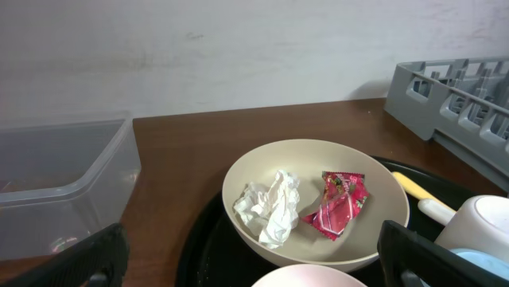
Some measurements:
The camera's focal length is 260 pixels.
What 3D move, in the hand's own frame, puts the fingertips on the round tray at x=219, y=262? A rough figure will do. -> 4 cm to the left, 16 cm down and 12 cm forward to reach the round tray.
What 3D move, in the hand's own frame, puts the fingertips on the pink bowl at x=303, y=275? A rough figure will do. -> 4 cm to the right, 12 cm down and 8 cm forward to reach the pink bowl.
With respect to the gripper, is the white tissue located on the left or on the right? -> It's right for the white tissue.
What distance separates the white tissue from the camera? A rough figure will do. -> Roughly 28 cm from the viewpoint.
